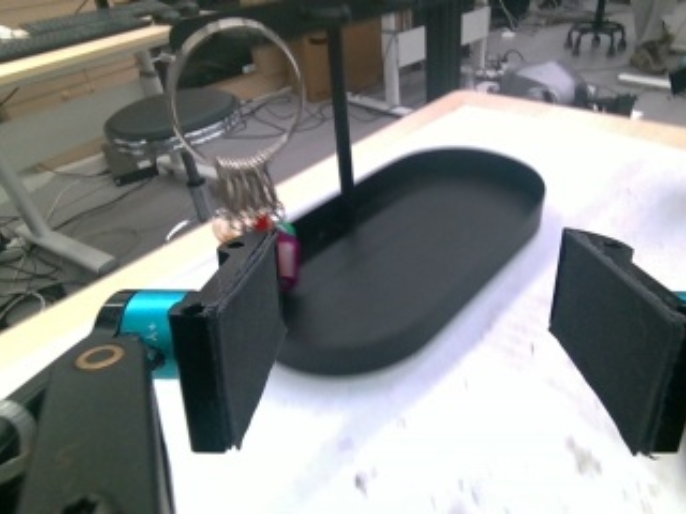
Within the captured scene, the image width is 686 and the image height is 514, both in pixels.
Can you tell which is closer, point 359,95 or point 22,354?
point 22,354

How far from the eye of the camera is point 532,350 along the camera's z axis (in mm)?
290

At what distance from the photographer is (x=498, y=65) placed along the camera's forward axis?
2.515 m

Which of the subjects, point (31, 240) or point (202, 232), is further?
point (31, 240)

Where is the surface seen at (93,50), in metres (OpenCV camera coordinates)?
(-0.615, -0.512, 1.192)

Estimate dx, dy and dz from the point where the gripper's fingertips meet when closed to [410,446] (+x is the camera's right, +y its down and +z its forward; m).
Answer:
(0.019, 0.095, 0.137)

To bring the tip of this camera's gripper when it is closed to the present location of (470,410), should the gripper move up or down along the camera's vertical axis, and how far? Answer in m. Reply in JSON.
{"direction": "down", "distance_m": 0.081}

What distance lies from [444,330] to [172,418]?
0.179 meters

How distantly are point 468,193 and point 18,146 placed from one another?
60.86 inches

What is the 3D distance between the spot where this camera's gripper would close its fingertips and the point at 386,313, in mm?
222

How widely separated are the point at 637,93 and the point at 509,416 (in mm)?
2607

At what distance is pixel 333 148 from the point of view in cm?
206.4

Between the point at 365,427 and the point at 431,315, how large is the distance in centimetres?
8.0

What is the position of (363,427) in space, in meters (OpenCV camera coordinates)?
(0.012, 0.097, 0.263)

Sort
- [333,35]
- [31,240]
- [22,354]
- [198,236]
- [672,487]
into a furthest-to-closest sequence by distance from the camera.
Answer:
[31,240] → [198,236] → [22,354] → [333,35] → [672,487]

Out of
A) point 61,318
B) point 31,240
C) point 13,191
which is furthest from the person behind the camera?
point 31,240

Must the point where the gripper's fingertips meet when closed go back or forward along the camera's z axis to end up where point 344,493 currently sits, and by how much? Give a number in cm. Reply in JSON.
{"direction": "forward", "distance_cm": 12.2}

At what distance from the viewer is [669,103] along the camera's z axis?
2111mm

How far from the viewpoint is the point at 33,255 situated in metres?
1.615

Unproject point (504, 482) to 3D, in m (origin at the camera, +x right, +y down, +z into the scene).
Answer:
(0.081, 0.114, 0.227)

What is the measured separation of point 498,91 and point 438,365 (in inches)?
79.35

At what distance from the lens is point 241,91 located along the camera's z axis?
2.655 meters

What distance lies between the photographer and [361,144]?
1.940 feet

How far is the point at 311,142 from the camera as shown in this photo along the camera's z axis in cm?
214.9

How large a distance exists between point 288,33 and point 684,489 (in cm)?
33.3

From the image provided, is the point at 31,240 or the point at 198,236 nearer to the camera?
the point at 198,236

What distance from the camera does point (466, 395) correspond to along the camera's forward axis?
0.271 m
